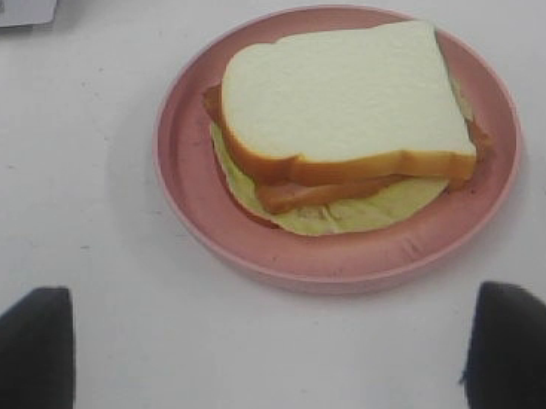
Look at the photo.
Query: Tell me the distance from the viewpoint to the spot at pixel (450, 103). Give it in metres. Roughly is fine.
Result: 0.40 m
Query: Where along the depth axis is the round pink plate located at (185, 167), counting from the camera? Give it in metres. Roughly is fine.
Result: 0.44 m
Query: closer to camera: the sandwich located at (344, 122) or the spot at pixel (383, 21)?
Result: The sandwich located at (344, 122)
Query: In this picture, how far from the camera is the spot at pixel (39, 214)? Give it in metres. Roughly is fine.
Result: 0.44 m
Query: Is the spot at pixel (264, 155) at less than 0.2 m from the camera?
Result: Nope
